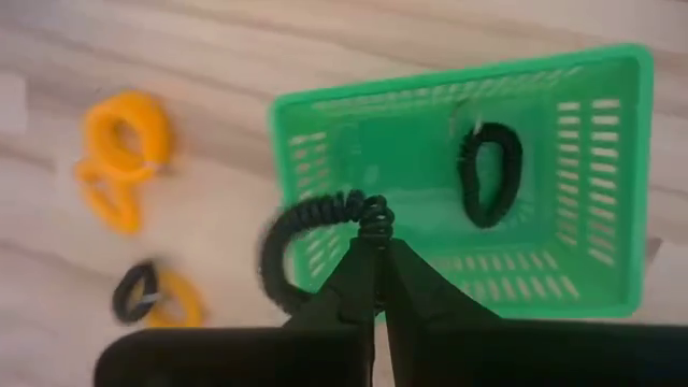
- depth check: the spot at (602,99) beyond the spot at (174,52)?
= No.
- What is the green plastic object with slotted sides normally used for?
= Holding and storing things
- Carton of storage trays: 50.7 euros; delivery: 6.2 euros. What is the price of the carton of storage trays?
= 50.7 euros
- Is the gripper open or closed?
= The gripper is closed, gripping a coiled loop.
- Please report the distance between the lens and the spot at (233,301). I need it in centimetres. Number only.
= 25.8
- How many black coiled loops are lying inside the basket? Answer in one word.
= One
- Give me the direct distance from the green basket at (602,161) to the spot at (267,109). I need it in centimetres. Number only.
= 18.2
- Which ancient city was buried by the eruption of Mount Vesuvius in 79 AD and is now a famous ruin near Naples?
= The city was Pompeii.
